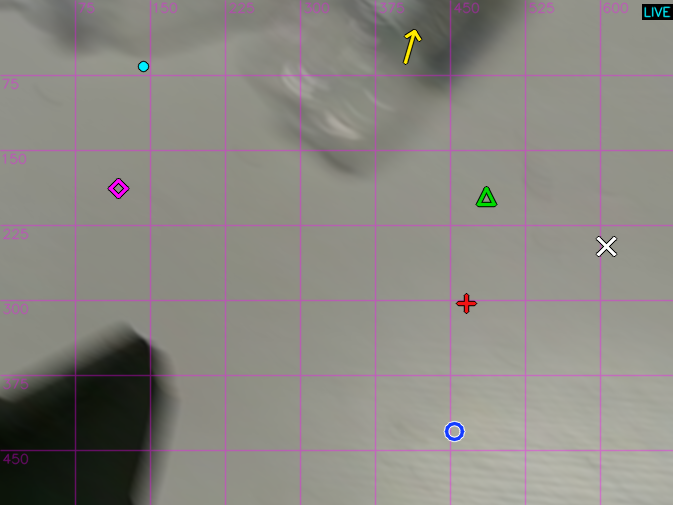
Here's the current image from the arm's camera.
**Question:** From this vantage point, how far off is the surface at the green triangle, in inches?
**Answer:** ~19.7 inches

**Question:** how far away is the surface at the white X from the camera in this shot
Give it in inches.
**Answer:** ~18.4 inches

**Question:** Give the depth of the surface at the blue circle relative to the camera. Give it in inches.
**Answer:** ~18.1 inches

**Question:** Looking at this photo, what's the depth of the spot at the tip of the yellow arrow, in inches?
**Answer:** ~19.6 inches

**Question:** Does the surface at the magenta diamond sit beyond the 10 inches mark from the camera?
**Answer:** yes

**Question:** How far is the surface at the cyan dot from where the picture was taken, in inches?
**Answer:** ~24.3 inches

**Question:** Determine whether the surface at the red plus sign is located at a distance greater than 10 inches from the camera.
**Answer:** yes

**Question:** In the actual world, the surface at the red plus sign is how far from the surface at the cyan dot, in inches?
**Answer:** ~10.4 inches

